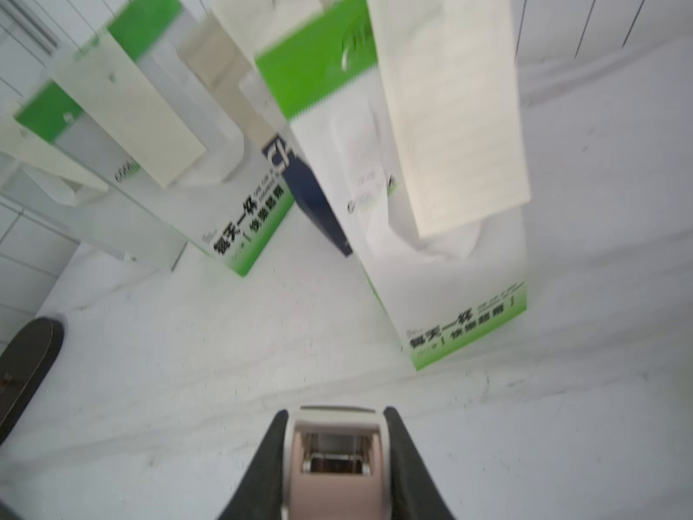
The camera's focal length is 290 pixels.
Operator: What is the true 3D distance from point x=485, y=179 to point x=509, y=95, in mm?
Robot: 43 mm.
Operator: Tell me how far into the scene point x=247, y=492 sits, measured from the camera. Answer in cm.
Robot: 5.9 cm.
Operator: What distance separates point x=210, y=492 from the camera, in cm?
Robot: 31.5 cm.
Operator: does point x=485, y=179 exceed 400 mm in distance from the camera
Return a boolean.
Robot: False
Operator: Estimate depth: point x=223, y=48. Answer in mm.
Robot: 213 mm.
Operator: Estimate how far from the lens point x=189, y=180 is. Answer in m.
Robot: 0.339 m.
